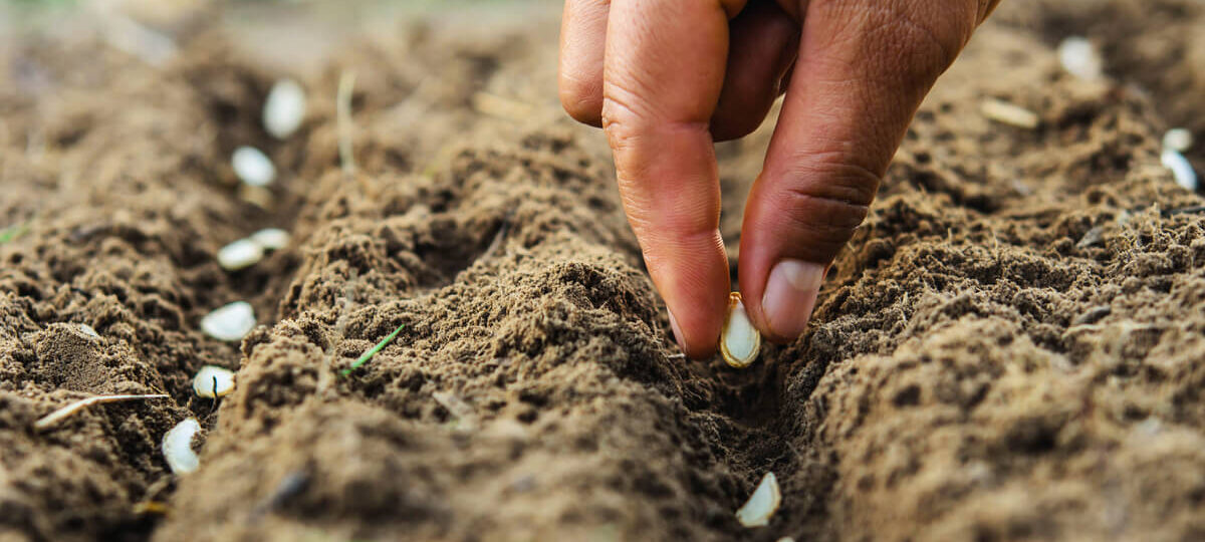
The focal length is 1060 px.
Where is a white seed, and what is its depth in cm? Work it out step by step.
Location: (739, 335)
Opposite edges: (734, 291), (742, 367)
Size in the image = √((742 - 734)² + (367 - 291)²) = 76 px
Real size ≈ 1.5 cm
Distance from the camera = focal length · real size / size in the image = 1060 · 1.5 / 76 = 20.9 cm
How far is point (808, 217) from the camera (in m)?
0.196
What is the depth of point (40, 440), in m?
0.180
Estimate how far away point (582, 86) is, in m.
0.220
